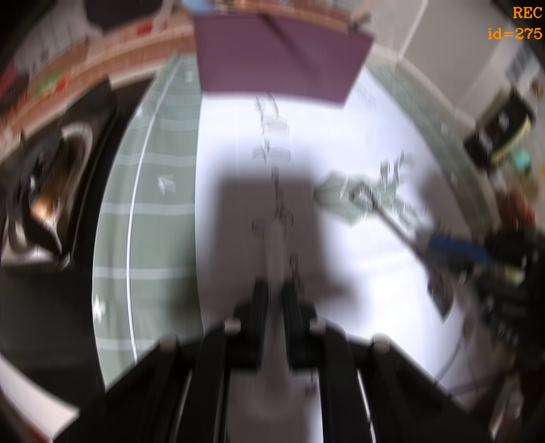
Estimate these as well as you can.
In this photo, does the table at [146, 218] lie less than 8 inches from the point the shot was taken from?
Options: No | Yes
Yes
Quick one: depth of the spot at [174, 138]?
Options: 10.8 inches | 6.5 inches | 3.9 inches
6.5 inches
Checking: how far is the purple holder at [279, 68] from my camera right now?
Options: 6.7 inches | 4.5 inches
6.7 inches
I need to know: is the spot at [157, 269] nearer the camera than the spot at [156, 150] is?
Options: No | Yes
Yes
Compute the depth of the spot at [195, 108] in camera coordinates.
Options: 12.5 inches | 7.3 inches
7.3 inches
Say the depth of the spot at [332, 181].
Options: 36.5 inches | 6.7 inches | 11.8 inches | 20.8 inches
6.7 inches
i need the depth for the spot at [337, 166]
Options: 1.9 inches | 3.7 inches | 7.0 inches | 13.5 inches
7.0 inches
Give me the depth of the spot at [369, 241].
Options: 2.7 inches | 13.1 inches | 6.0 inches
6.0 inches
